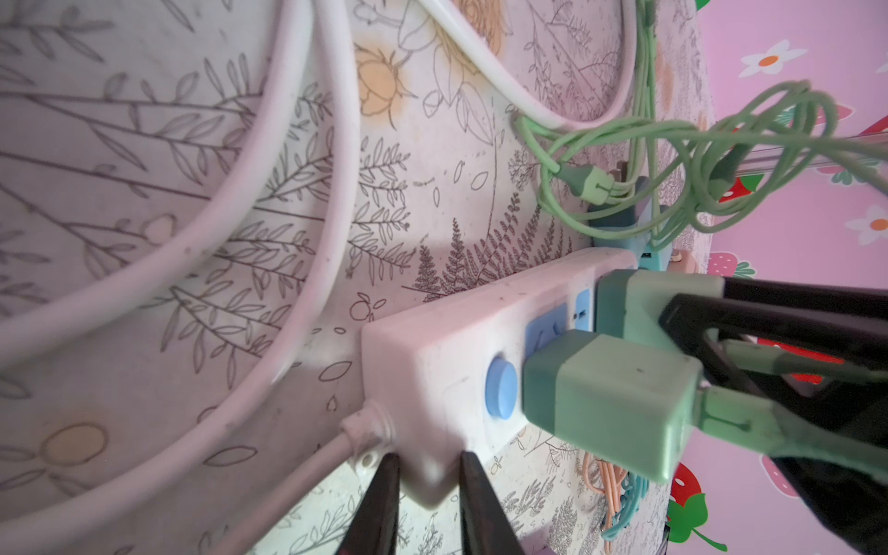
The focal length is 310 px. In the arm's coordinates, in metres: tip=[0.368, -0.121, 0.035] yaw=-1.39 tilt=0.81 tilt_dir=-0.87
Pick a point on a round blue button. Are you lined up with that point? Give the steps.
Round blue button: pixel (501, 385)
Spot straight below the gripper: (433, 463)
Error right in the picture ≈ 0.018 m
Error up in the picture ≈ 0.021 m
Picture right, in the arm's axes = (cos(yaw), sin(yaw)) = (cos(-1.39), sin(-1.39)) = (0.180, -0.984)
Picture up, in the arm's axes = (-sin(yaw), cos(yaw)) = (0.984, 0.180)
Move = error right × picture right + error up × picture up = 0.018 × (0.180, -0.984) + 0.021 × (0.984, 0.180) = (0.024, -0.014) m
Goal = tip + move = (0.368, -0.121) + (0.024, -0.014) = (0.392, -0.135) m
Distance to move = √(0.024² + (-0.014)²) = 0.028 m
Lined up (within 0.02 m)? 0.028 ≥ 0.02, so no
